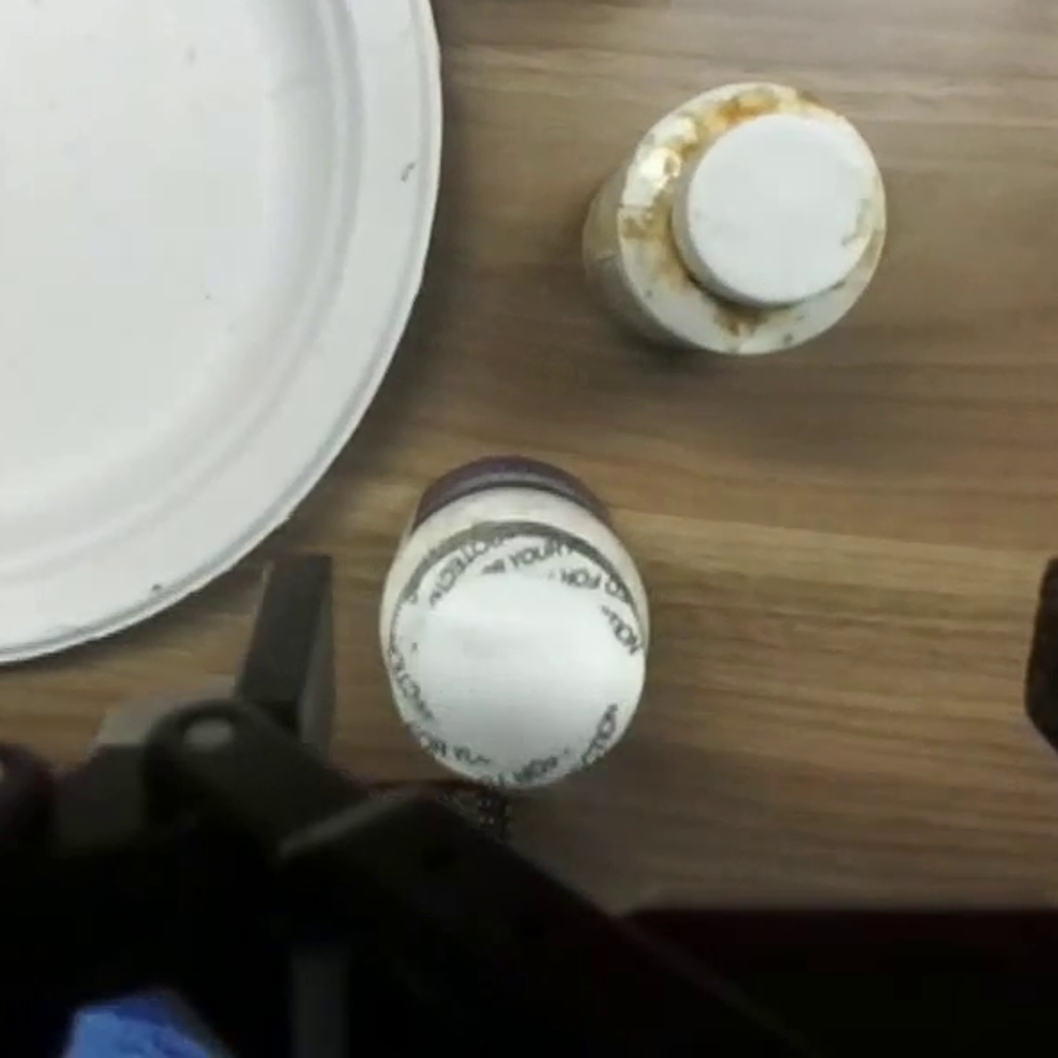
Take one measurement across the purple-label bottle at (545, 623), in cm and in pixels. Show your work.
True size ≈ 4.1 cm
Edge pixels: (378, 623), (648, 623)
Size in the image = 648 − 378 = 270 px
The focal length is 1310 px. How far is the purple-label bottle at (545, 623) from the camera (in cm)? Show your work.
Depth = focal length × true size / size in the image = 1310 × 4.1 / 270 = 19.9 cm
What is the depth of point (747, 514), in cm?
28.1
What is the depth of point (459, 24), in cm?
27.4
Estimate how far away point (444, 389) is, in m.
0.281
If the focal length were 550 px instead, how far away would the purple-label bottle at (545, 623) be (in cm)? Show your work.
Depth = focal length × true size / size in the image = 550 × 4.1 / 270 = 8.4 cm
